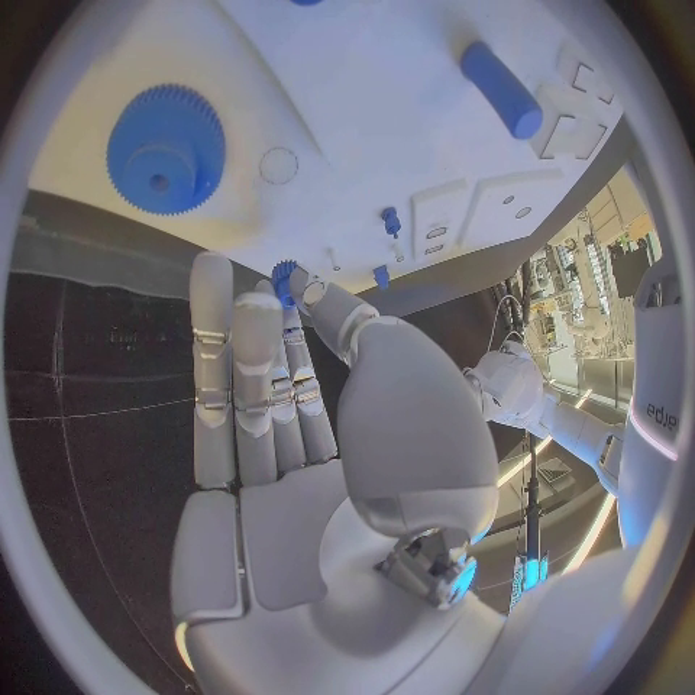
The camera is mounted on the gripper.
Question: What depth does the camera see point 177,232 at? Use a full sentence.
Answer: The depth of point 177,232 is 0.102 meters.

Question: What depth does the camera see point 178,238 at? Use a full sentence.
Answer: The depth of point 178,238 is 0.112 meters.

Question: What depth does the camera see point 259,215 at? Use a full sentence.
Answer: The depth of point 259,215 is 0.123 meters.

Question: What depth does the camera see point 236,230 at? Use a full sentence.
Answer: The depth of point 236,230 is 0.127 meters.

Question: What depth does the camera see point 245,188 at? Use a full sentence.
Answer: The depth of point 245,188 is 0.098 meters.

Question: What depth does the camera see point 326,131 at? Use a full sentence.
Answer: The depth of point 326,131 is 0.072 meters.

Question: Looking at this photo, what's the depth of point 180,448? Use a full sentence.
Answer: Seen from the camera, point 180,448 lies at a depth of 0.464 meters.

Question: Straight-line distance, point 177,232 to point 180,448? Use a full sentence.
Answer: Point 180,448 lies at a distance from point 177,232 of about 0.628 meters.

